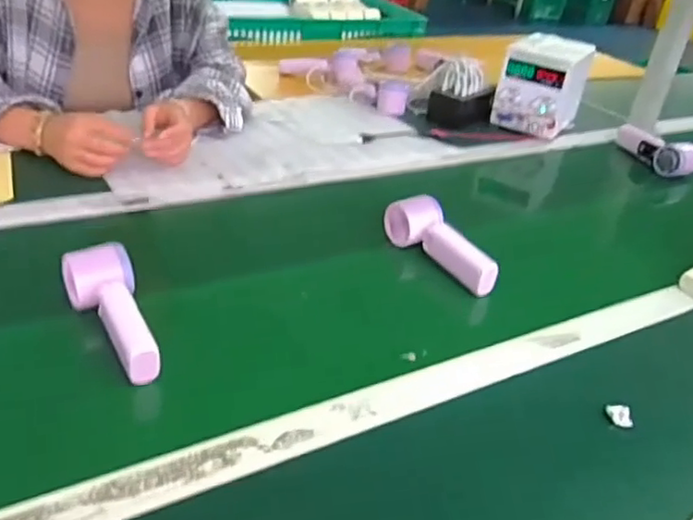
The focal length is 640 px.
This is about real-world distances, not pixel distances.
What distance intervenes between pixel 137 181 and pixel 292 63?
58.6cm

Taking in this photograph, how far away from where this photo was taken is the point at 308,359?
76.5cm

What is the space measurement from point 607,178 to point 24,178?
1.06 meters

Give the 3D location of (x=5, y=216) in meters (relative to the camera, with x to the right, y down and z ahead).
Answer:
(-0.394, -0.051, 0.734)

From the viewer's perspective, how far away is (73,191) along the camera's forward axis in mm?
829

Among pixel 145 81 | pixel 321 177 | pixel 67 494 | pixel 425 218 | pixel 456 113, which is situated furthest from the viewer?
pixel 456 113

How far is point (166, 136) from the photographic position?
855mm

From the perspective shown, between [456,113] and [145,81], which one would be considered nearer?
[145,81]

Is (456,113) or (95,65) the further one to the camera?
(456,113)

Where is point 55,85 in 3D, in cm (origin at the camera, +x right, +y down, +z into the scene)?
(-46.9, -28.1, 102.6)

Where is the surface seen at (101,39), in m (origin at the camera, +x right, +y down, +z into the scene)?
(-0.391, -0.351, 1.013)

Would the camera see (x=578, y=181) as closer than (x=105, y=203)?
No

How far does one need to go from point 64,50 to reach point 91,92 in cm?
7.4

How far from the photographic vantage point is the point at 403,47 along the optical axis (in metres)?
1.48

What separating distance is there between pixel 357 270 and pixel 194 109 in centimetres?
39.7

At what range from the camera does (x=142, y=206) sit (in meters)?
0.79

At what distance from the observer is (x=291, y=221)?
0.82m

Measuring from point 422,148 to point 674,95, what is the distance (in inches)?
78.47

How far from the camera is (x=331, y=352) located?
2.535ft

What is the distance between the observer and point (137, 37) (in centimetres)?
105.1

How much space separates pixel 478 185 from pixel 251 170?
563 mm

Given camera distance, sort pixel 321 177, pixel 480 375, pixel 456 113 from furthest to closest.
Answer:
pixel 456 113
pixel 321 177
pixel 480 375

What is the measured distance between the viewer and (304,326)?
0.77 meters
